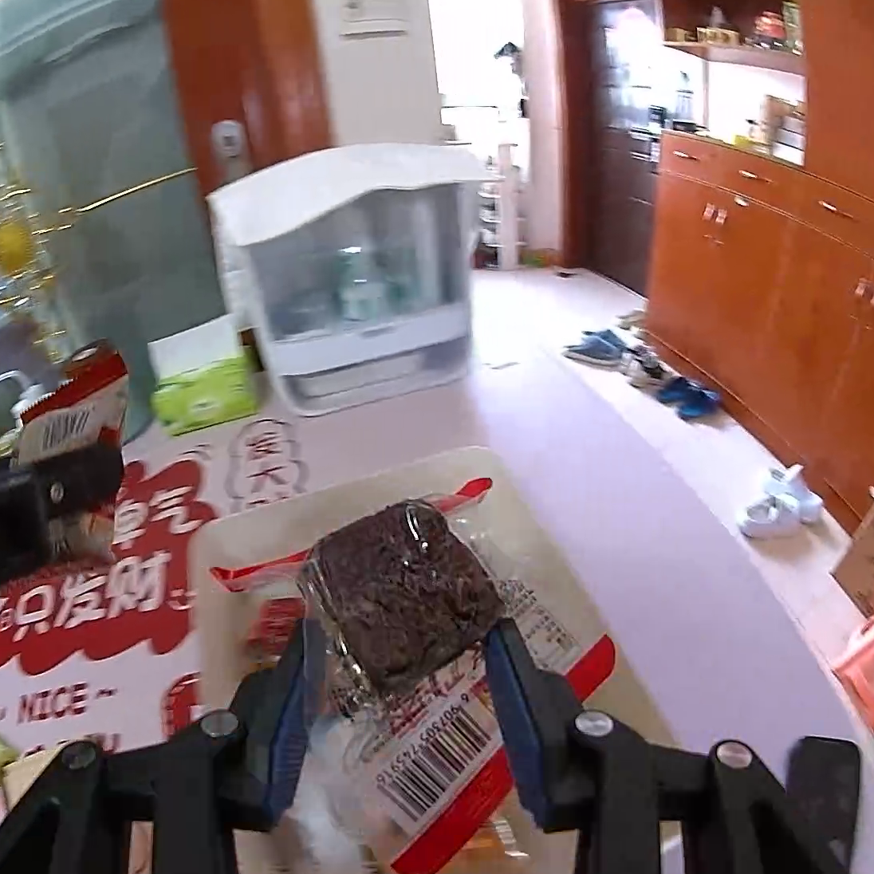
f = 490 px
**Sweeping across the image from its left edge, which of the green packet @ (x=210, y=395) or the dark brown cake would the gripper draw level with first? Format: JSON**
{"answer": "the green packet"}

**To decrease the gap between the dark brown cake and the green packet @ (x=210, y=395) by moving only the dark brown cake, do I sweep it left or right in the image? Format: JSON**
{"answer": "left"}

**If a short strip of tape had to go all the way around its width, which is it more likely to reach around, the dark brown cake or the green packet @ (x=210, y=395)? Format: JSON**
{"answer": "the dark brown cake"}

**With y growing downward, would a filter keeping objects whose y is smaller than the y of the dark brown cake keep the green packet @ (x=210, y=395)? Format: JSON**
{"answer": "yes"}

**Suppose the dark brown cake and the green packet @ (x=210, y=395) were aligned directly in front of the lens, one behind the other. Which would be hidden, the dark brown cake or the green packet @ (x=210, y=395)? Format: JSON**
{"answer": "the green packet"}

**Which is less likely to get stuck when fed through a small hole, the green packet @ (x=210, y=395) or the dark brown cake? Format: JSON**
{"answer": "the dark brown cake"}

